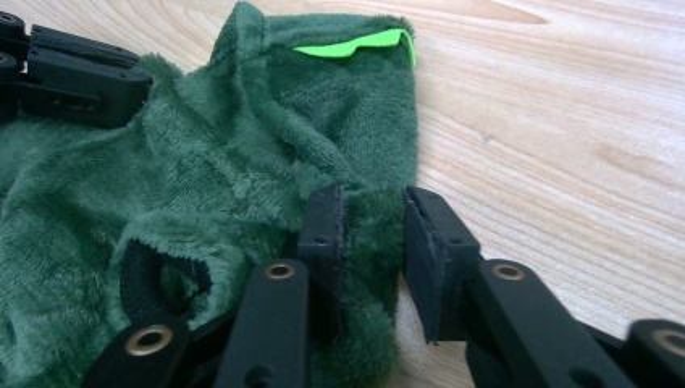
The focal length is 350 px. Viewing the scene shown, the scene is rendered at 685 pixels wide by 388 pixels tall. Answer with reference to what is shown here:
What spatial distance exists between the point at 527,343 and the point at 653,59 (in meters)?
0.138

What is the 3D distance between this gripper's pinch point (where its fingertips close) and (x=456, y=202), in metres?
0.031

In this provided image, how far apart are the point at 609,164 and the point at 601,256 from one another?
0.033 metres

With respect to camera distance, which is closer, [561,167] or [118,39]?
[561,167]

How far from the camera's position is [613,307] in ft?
0.320

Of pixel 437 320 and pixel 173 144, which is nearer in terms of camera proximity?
pixel 437 320

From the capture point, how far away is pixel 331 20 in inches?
5.09

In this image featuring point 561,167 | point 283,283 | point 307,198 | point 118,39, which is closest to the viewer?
point 283,283

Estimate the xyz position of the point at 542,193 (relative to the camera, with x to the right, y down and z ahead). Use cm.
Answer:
(6.6, 0.0, 11.5)

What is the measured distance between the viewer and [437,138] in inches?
5.15

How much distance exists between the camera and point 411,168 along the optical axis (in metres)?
0.099

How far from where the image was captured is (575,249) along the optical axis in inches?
4.16

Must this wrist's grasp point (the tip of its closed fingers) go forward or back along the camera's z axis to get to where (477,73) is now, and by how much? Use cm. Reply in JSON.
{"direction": "forward", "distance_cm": 2.8}

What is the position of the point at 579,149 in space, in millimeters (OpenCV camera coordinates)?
(81, -15, 119)

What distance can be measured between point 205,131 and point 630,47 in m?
0.158

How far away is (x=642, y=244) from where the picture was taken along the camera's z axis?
10.3 cm

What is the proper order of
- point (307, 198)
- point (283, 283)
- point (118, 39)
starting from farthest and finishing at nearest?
1. point (118, 39)
2. point (307, 198)
3. point (283, 283)

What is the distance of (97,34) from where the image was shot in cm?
19.8

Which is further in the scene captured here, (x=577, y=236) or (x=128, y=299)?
(x=577, y=236)

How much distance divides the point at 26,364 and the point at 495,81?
0.575 feet

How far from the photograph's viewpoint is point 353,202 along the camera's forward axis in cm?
9.0

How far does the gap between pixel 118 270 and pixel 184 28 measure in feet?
0.486

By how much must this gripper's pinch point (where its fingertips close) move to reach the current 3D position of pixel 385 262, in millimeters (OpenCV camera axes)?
(2, 11, -24)

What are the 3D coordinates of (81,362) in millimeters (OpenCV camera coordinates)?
(-61, 39, 81)

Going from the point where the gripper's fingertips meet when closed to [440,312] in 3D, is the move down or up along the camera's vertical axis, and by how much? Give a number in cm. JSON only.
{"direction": "down", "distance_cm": 1.9}

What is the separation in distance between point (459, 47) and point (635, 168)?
78 millimetres

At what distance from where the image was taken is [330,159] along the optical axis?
0.094 m
